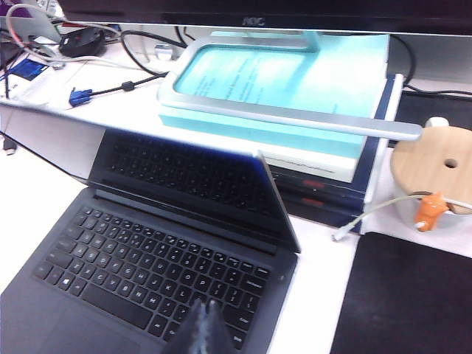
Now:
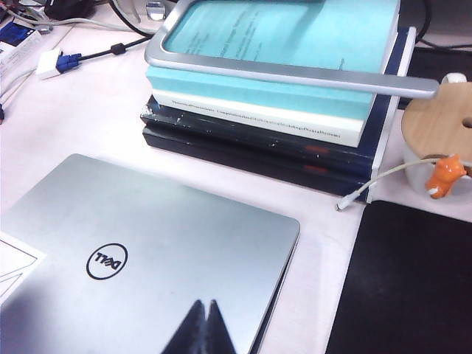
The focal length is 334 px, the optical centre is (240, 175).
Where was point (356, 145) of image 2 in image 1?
[350, 181]
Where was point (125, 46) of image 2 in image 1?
[134, 84]
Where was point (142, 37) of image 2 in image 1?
[151, 75]
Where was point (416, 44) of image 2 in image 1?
[404, 88]
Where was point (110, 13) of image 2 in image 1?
[120, 52]
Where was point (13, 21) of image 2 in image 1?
[28, 57]
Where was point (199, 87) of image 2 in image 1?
[206, 125]
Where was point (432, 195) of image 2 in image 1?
[419, 228]
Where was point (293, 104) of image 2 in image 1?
[292, 143]
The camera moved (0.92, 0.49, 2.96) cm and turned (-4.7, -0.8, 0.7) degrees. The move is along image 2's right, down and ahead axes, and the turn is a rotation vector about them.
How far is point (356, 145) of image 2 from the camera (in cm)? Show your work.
Match in image 1: (350, 181)
Lens distortion: small
Corrected for the turn = (350, 181) rotated by (4.7, 0.8, -0.7) degrees = (355, 152)
Disparity in y = 152 - 145 = 7 px, too small to triangulate
Depth by eye ≈ 34.2 cm
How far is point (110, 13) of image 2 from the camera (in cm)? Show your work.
Match in image 1: (120, 52)
Lens distortion: small
Corrected for the turn = (120, 52) rotated by (4.7, 0.8, -0.7) degrees = (120, 22)
Disparity in x = 120 - 110 = 10 px
Pixels from centre = 120 - 240 = -120 px
Depth = (focal length · move right - pixels from centre · move ahead) / disparity = (334 · 0.92 - (-120) · 2.96) / 10 = (307.28 - (-355.2)) / 10 = 662.48 / 10 = 66.2 cm
